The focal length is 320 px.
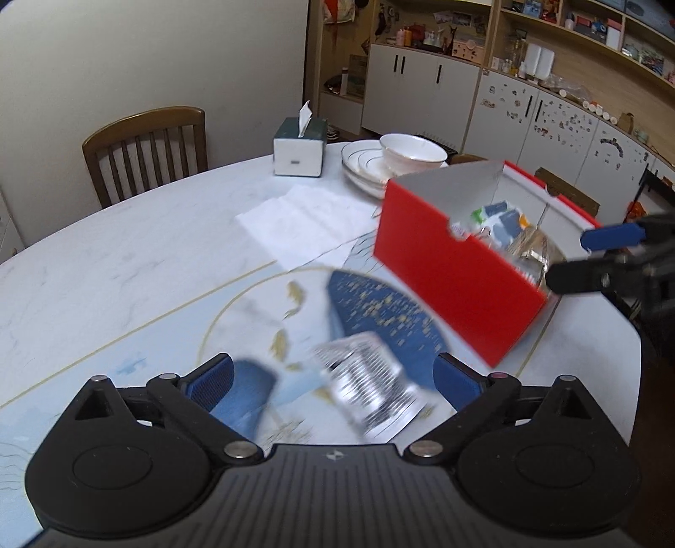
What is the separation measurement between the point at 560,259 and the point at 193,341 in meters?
0.44

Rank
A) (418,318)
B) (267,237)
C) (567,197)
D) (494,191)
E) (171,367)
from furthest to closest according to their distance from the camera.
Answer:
(567,197) → (494,191) → (267,237) → (418,318) → (171,367)

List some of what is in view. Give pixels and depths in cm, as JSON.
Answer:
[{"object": "red box", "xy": [455, 273], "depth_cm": 29.3}, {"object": "silver foil blister pack", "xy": [366, 388], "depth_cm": 25.1}]

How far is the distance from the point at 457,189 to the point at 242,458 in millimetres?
444

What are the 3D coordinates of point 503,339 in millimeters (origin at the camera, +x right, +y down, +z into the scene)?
(159, 56, 264)

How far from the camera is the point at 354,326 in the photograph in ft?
1.05

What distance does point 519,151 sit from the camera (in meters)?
1.62

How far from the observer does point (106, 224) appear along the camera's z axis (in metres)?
0.41

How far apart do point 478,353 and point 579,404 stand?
0.815ft

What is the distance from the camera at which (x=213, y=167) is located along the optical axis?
1.17 m

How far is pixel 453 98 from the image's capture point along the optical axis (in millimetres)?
1797

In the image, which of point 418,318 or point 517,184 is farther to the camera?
point 517,184

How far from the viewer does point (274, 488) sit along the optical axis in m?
0.05

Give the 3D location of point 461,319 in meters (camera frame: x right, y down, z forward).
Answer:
(0.132, 0.040, 0.307)

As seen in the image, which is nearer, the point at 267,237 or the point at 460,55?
the point at 267,237

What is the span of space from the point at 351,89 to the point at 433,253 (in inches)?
109.81

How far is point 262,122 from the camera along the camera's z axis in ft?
3.90

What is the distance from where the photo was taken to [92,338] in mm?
268
